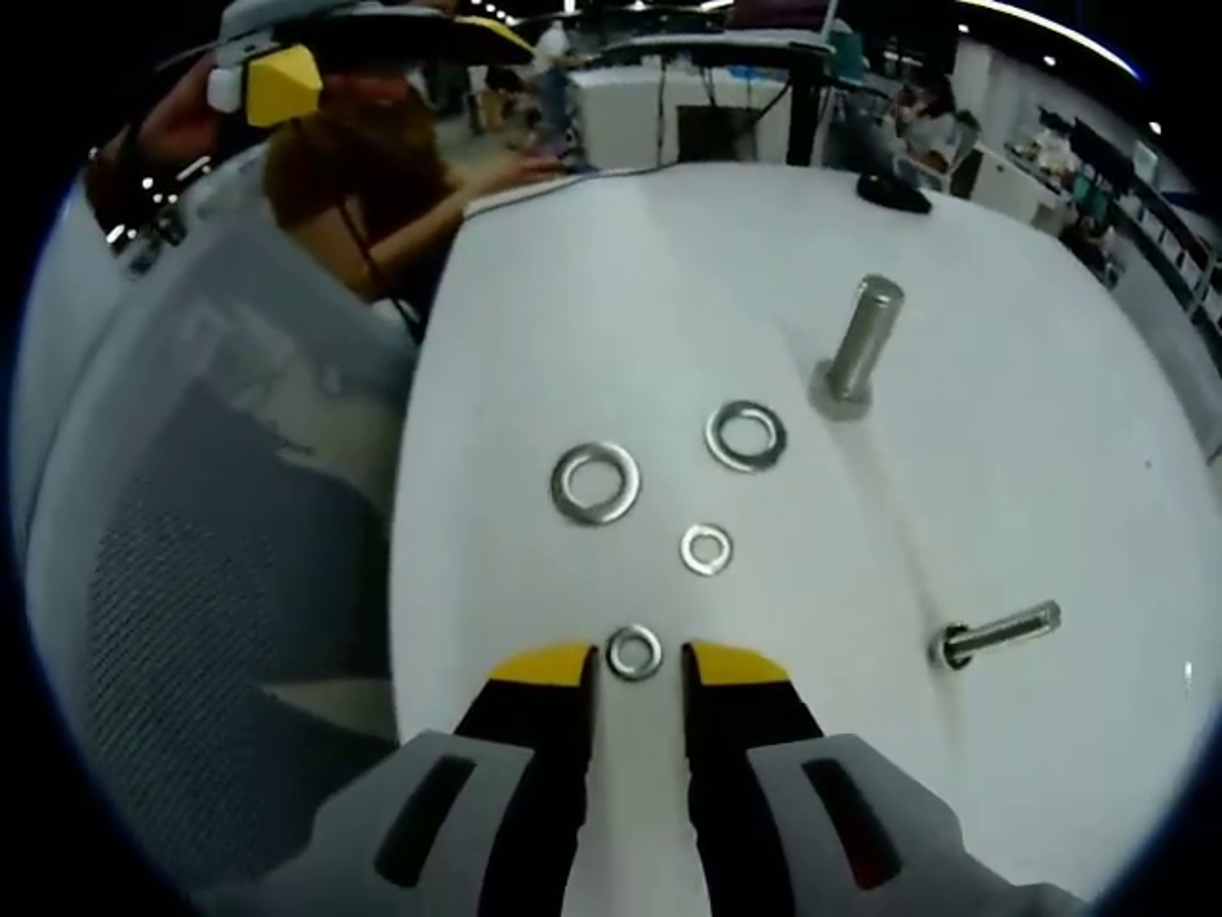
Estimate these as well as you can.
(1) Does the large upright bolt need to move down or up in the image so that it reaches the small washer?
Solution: Down
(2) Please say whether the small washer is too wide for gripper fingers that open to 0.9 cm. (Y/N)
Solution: Y
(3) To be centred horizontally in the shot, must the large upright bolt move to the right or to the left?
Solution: Left
